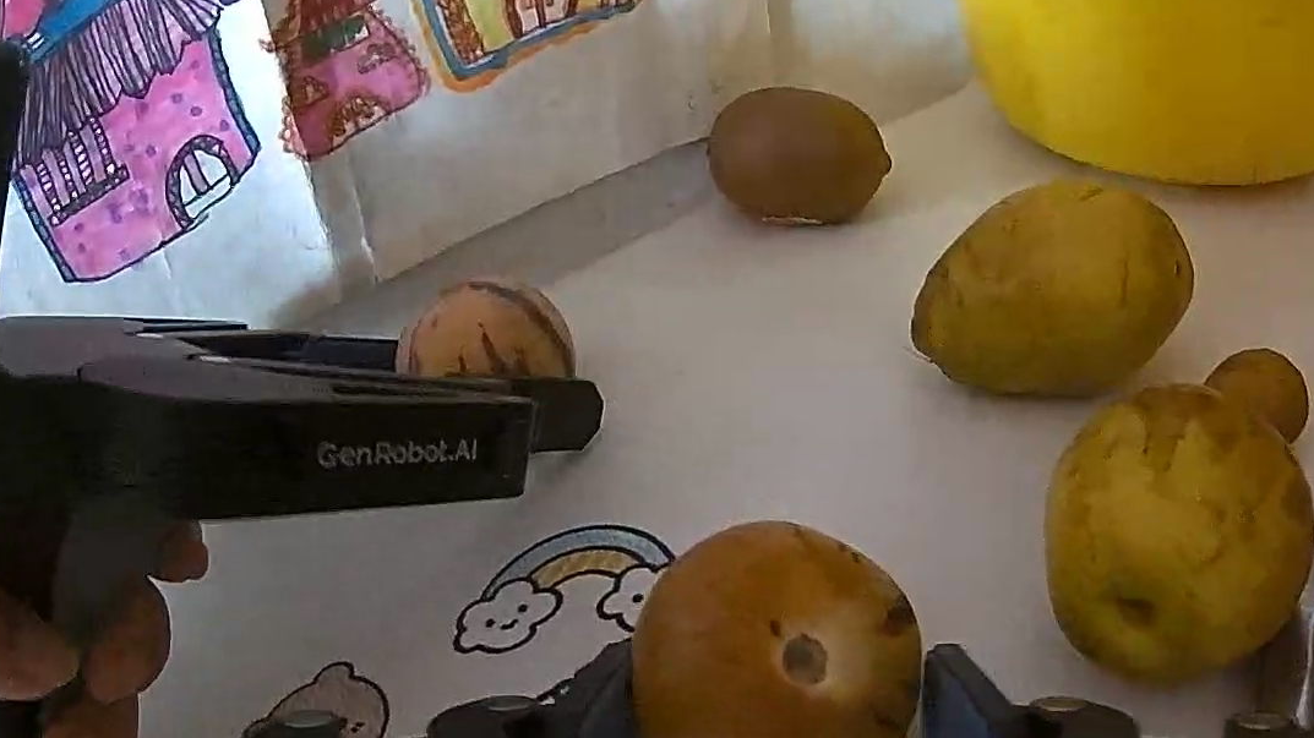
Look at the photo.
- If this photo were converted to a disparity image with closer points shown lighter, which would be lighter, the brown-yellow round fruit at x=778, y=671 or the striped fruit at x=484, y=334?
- The brown-yellow round fruit
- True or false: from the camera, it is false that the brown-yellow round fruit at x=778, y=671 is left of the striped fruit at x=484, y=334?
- True
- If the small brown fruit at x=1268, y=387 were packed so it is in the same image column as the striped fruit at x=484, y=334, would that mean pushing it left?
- Yes
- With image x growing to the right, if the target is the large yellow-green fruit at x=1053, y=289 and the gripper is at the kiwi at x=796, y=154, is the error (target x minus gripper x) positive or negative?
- Positive
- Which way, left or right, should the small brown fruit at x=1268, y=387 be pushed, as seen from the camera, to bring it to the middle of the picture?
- Left
